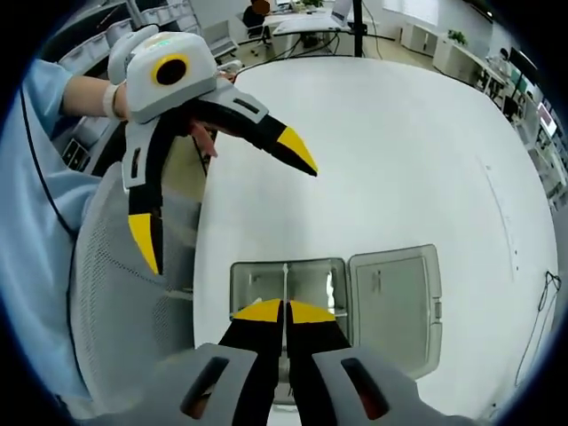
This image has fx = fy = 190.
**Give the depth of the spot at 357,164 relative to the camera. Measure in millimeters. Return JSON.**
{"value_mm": 261}

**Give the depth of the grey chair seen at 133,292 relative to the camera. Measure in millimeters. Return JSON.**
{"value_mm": 186}

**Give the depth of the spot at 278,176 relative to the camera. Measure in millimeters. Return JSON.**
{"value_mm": 274}

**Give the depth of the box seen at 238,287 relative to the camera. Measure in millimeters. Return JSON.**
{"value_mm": 182}

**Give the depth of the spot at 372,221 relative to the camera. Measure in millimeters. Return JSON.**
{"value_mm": 225}

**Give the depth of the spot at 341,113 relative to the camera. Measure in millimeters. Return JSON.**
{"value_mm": 311}

